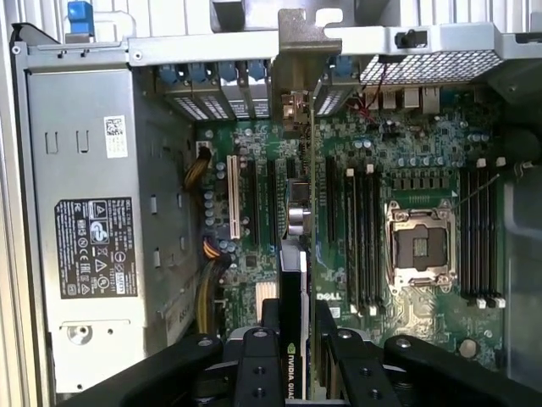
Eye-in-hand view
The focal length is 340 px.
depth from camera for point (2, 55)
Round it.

Approximately 14 inches.

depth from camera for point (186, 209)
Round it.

Approximately 13 inches.

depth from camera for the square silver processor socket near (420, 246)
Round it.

Approximately 14 inches.

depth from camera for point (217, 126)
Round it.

Approximately 14 inches.

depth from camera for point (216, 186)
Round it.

Approximately 14 inches.

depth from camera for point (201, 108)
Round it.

Approximately 12 inches.

